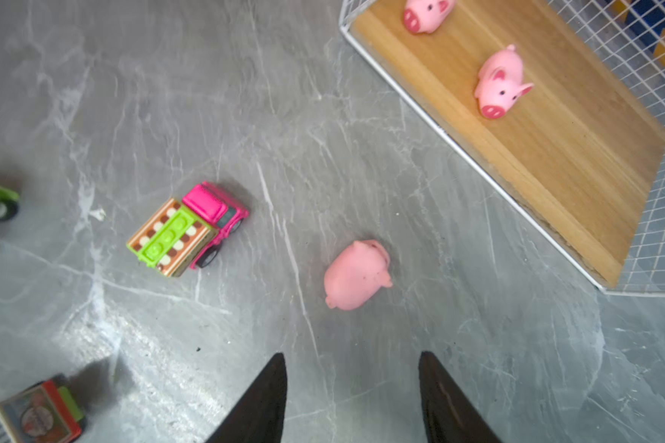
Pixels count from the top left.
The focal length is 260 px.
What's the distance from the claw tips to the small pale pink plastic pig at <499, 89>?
~20.1 centimetres.
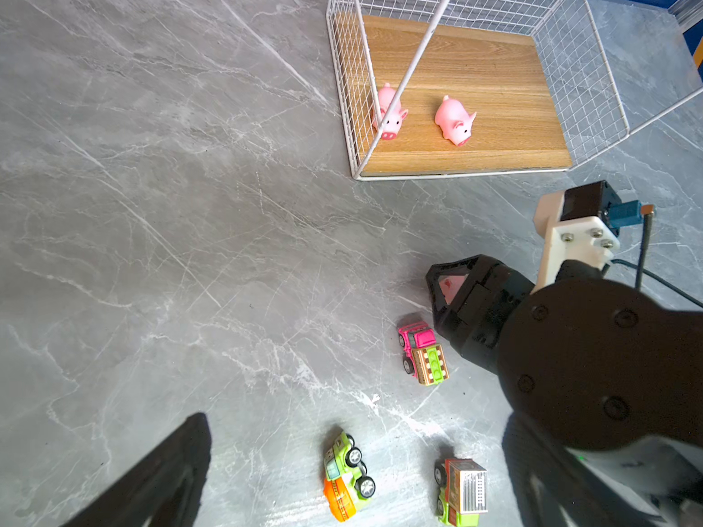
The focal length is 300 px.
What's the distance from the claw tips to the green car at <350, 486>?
~18.1 centimetres.
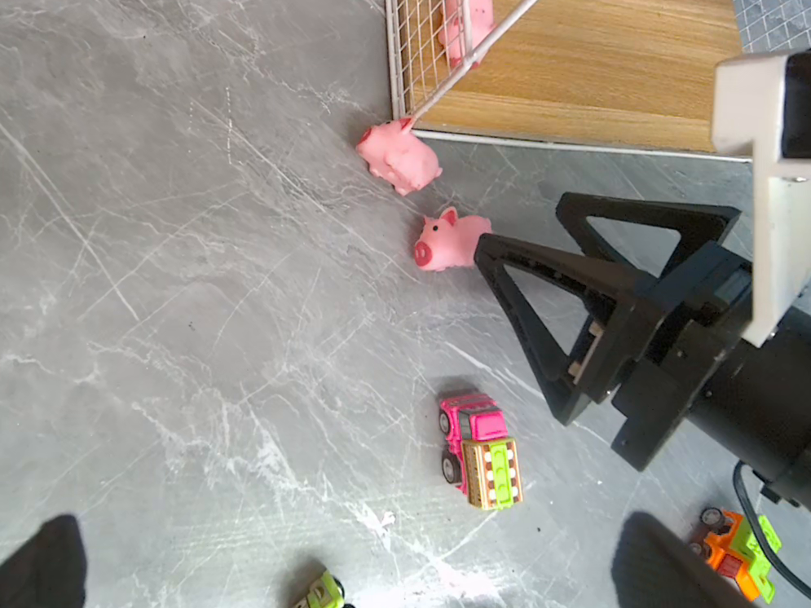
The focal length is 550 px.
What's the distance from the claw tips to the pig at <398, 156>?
~21.8 centimetres.
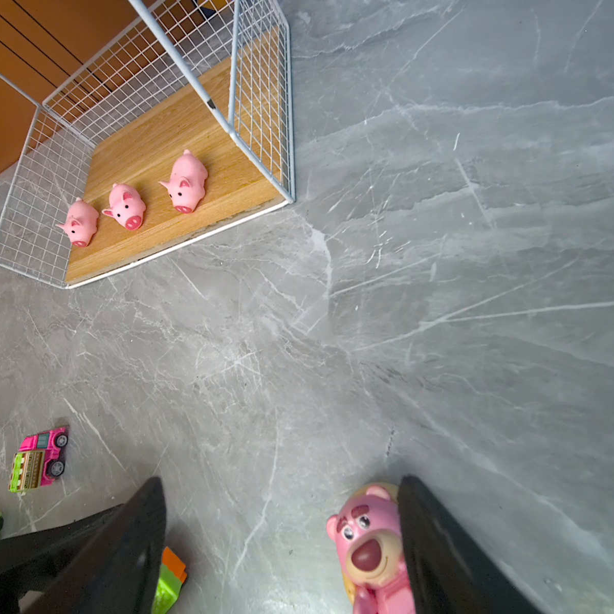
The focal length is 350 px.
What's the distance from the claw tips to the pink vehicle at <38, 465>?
~31.4 centimetres.
